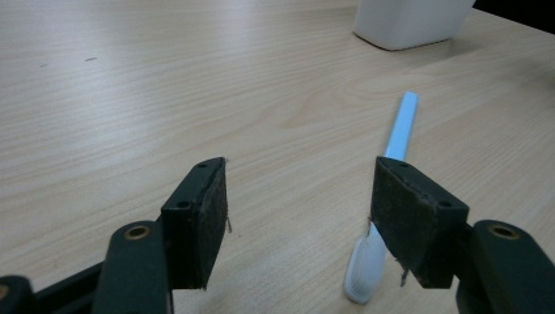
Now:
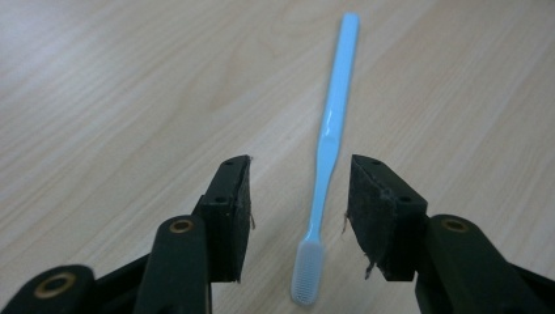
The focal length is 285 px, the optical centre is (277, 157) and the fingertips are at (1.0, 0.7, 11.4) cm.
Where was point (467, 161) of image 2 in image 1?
[529, 222]
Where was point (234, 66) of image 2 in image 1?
[311, 104]
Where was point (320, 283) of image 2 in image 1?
[377, 286]
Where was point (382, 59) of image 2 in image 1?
[438, 128]
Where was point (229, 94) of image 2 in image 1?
[303, 121]
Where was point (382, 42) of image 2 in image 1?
[438, 118]
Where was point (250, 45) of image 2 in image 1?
[325, 95]
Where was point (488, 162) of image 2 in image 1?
[552, 229]
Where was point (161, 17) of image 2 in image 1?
[257, 65]
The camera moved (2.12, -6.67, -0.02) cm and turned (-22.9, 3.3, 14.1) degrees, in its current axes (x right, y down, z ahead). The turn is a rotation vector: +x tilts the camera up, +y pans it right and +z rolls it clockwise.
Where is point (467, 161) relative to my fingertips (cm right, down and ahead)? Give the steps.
In image 1: (529, 222)
Lens distortion: small
Without the rotation = (529, 222) rotated by (22.9, -3.3, -14.1) degrees = (503, 46)
Parallax in y = 46 - 161 = -115 px
Pixels from centre = 46 - 157 = -111 px
Depth = (focal length * move down - pixels from centre * move ahead) / parallax = (285 * (-6.67) - (-111) * (-0.02)) / (-115) = (-1900.95 - 2.22) / (-115) = -1903.17 / (-115) = 16.5 cm
Right of the camera = (x - centre x) * depth / focal length = (467 - 277) * 16.5 / 285 = 11.0 cm
Down from the camera = (y - centre y) * depth / focal length = (161 - 157) * 16.5 / 285 = 0.2 cm
Offset = (right, down, depth) - fingertips = (11.0, 0.2, 16.5) - (1.0, 0.7, 11.4) = (10.0, -0.5, 5.1) cm
Between the fingers? no
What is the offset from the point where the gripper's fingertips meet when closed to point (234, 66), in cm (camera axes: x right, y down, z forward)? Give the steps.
In image 1: (311, 104)
Lens distortion: small
Without the rotation = (311, 104) rotated by (22.9, -3.3, -14.1) degrees = (267, -36)
Parallax in y = -36 - 66 = -102 px
Pixels from centre = -36 - 157 = -193 px
Depth = (focal length * move down - pixels from centre * move ahead) / parallax = (285 * (-6.67) - (-193) * (-0.02)) / (-102) = (-1900.95 - 3.86) / (-102) = -1904.81 / (-102) = 18.7 cm
Right of the camera = (x - centre x) * depth / focal length = (234 - 277) * 18.7 / 285 = -2.8 cm
Down from the camera = (y - centre y) * depth / focal length = (66 - 157) * 18.7 / 285 = -6.0 cm
Offset = (right, down, depth) - fingertips = (-2.8, -6.0, 18.7) - (1.0, 0.7, 11.4) = (-3.8, -6.7, 7.3) cm
Between the fingers? no
